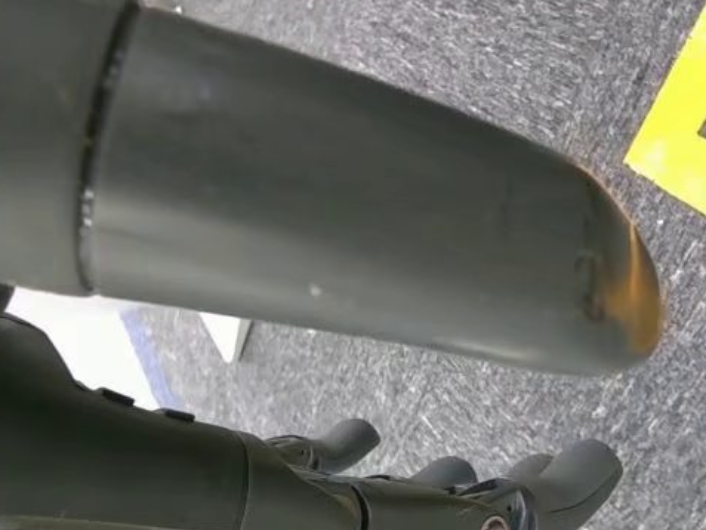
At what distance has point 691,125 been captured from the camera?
57.1 cm

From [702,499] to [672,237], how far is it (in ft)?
0.828

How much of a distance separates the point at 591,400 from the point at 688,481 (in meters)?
0.127

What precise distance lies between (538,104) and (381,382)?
1.427ft

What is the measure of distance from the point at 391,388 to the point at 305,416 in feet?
0.760

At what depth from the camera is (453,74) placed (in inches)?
32.10

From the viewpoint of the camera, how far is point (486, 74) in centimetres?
77.3

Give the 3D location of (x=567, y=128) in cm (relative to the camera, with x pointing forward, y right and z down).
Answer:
(68.0, 23.5, -15.0)

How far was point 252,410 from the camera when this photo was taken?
1200 millimetres

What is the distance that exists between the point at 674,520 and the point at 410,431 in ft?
1.207

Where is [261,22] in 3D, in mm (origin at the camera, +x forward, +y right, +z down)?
(1195, -157, -430)

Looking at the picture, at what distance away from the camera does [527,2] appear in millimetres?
726

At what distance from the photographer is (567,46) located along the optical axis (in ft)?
2.240

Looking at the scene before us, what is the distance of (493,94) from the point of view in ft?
2.507

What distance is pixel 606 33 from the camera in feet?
2.120

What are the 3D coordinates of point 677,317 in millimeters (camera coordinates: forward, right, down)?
(576, 313, 50)

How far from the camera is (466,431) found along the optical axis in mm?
778
